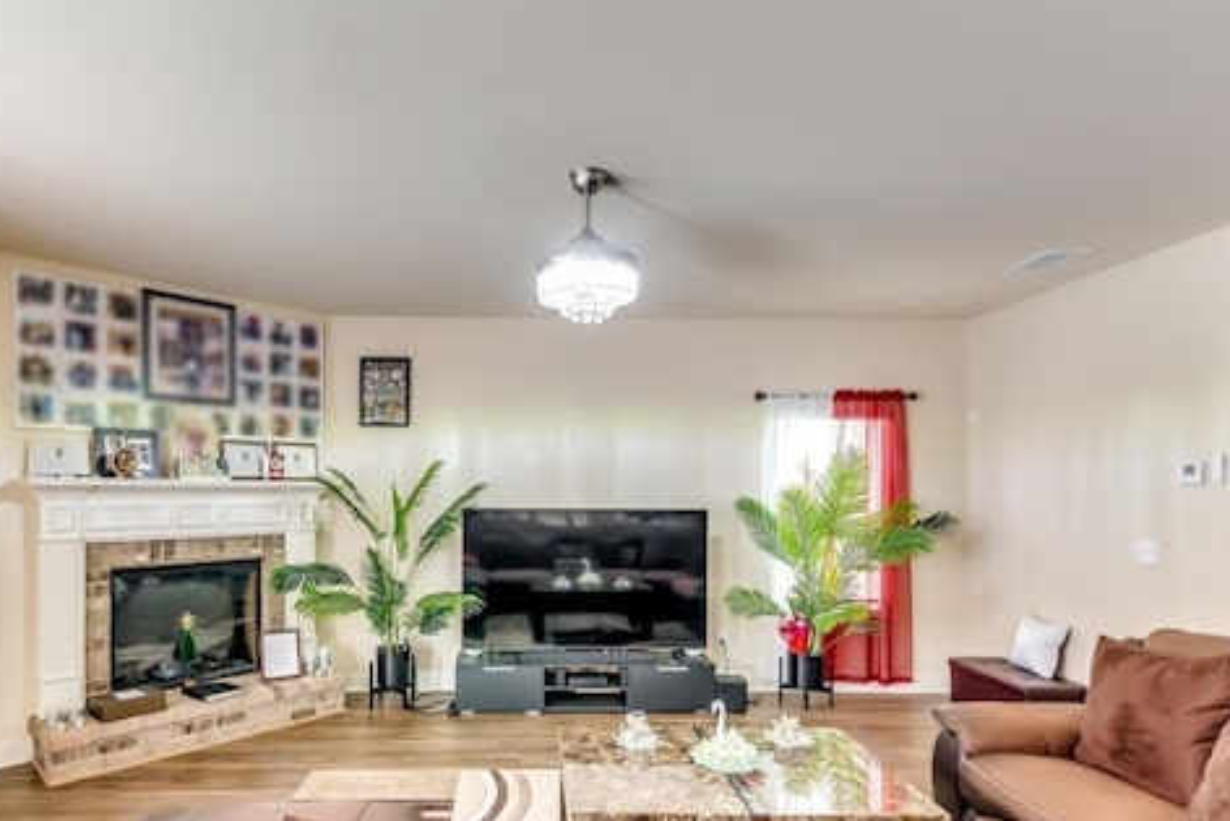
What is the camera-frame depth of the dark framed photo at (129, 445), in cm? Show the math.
Edge pixels: (89, 452), (159, 452)
Real span across the view ≈ 39.6 cm
Span in the image = 159 - 89 = 70 px
Focal length ≈ 750 px
Depth = focal length × real span / span in the image = 750 × 39.6 / 70 = 424.3 cm
